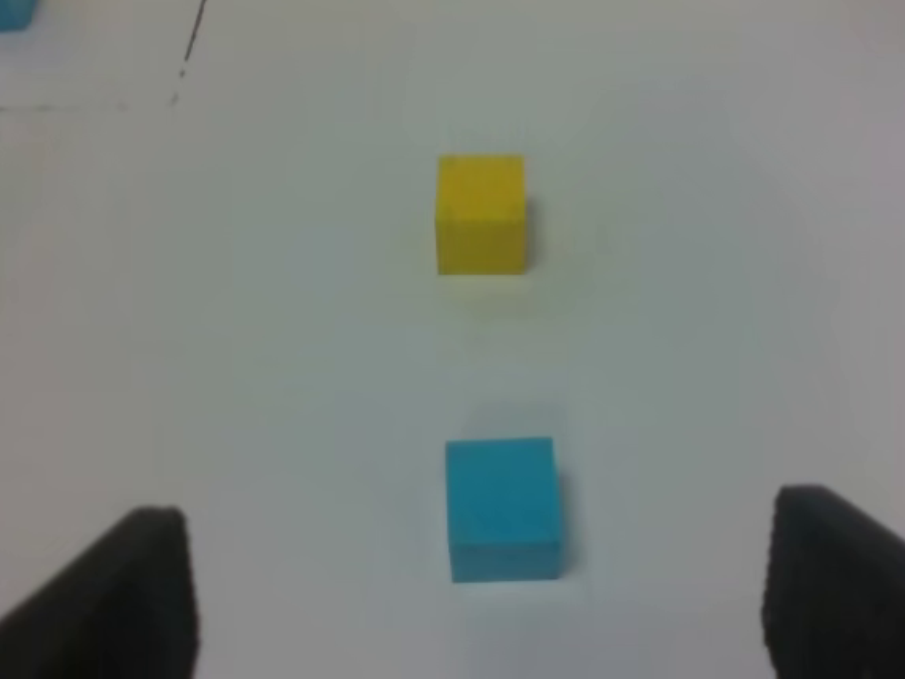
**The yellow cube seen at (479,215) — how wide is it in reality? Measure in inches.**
About 1.6in

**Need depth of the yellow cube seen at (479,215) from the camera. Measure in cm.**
About 42.6cm

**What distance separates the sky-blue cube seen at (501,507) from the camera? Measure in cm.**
About 34.1cm

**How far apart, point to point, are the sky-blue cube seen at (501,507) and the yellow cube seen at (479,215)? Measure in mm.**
About 140mm

